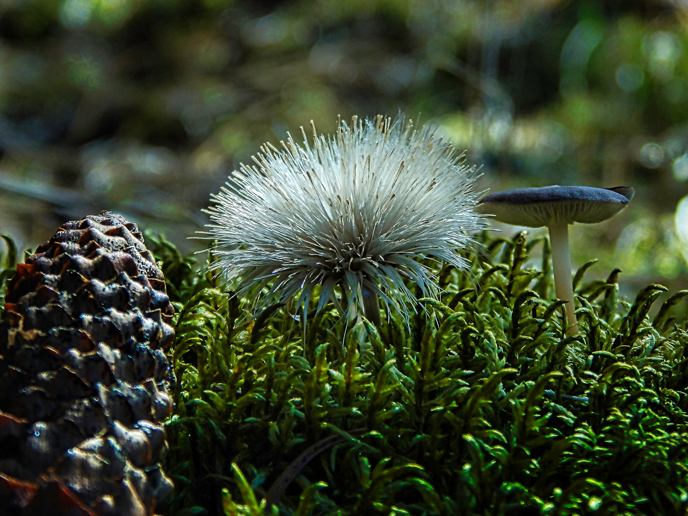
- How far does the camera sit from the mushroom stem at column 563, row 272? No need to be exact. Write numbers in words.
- one hundred fifteen millimetres
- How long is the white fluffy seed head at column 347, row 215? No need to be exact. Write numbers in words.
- thirty-nine millimetres
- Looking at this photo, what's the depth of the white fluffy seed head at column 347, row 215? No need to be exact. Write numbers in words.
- one hundred seven millimetres
